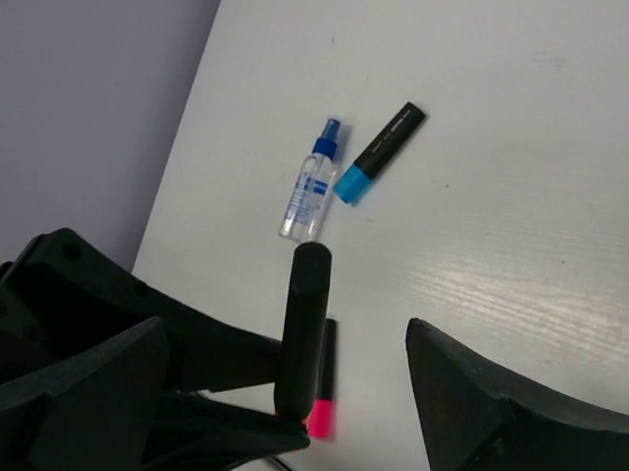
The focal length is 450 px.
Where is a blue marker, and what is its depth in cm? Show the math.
Position in the image: (380, 153)
Opposite edges: (340, 199), (418, 108)
Size in pixels = √((418 - 340)² + (199 - 108)²) = 120 px
Physical size ≈ 10.5 cm
Distance from the camera = focal length · physical size / size in pixels = 450 · 10.5 / 120 = 39.4 cm
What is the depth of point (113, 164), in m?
0.711
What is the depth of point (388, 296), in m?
0.384
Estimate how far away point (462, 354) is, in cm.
10.9
